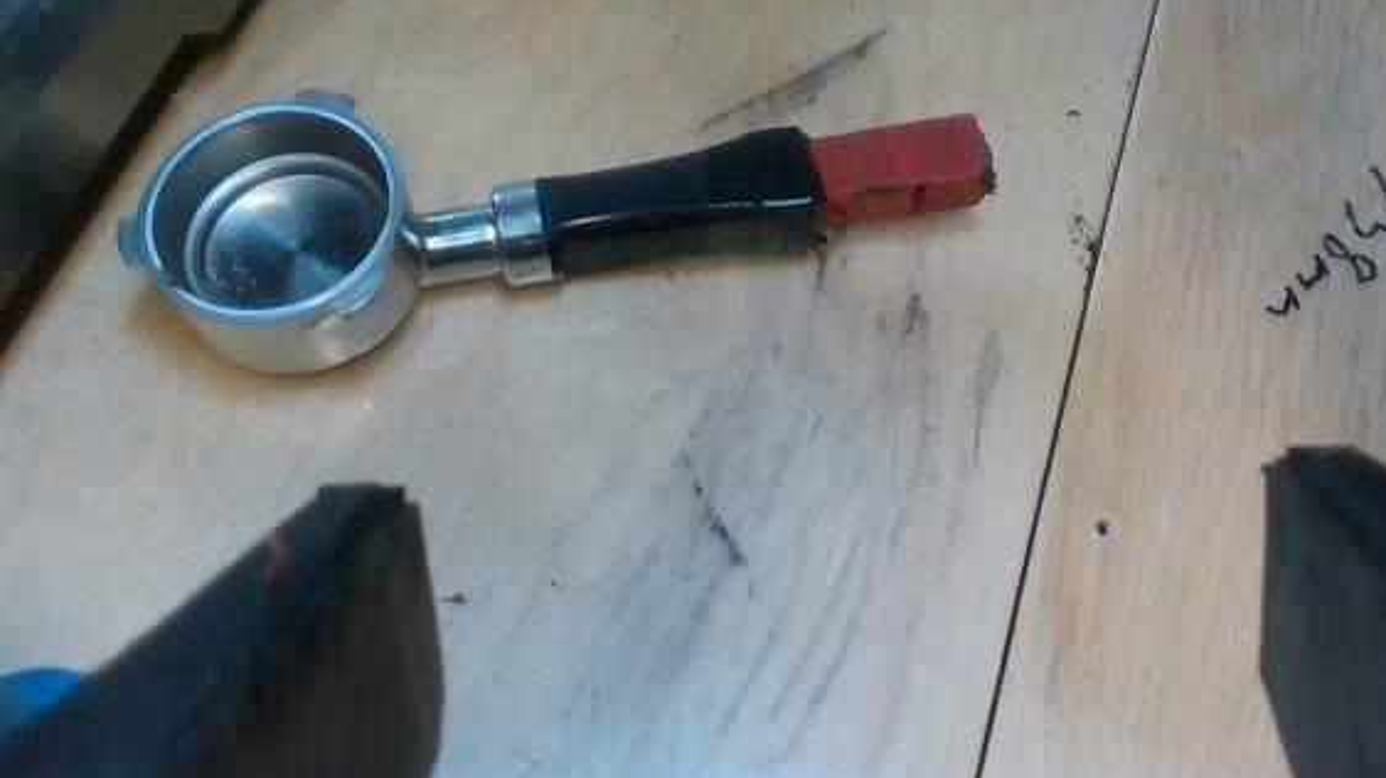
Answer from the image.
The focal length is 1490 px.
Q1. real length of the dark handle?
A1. 0.069 meters

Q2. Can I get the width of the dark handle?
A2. 0.025 meters

